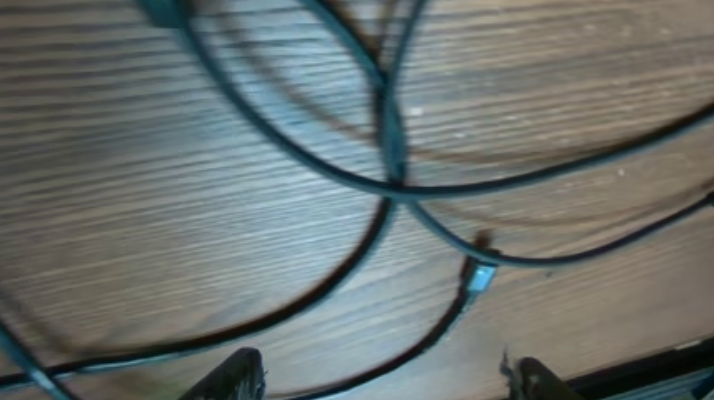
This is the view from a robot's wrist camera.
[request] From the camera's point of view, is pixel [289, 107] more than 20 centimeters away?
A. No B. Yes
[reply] A. No
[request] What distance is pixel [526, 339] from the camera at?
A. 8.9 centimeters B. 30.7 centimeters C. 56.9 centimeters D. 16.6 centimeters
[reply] B. 30.7 centimeters
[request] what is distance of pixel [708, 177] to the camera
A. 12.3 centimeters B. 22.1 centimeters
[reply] B. 22.1 centimeters
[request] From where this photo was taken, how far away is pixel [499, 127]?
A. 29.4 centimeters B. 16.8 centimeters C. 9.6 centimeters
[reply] B. 16.8 centimeters
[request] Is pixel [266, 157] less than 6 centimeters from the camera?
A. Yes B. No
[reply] B. No
